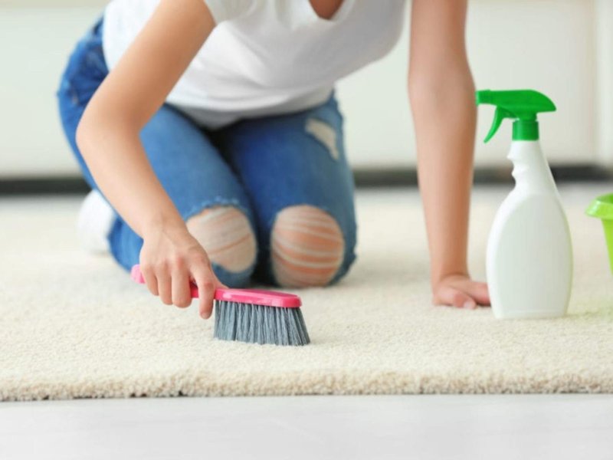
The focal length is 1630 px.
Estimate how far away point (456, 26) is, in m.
2.133
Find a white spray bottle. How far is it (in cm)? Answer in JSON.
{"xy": [527, 220], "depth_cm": 190.2}
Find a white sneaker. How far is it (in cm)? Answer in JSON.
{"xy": [95, 223], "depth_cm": 261.5}
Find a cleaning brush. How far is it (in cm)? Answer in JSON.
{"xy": [254, 315], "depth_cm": 182.3}
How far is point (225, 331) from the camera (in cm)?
186.2
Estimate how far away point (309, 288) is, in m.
2.307
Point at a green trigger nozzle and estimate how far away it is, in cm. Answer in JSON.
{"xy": [516, 110], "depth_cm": 190.1}
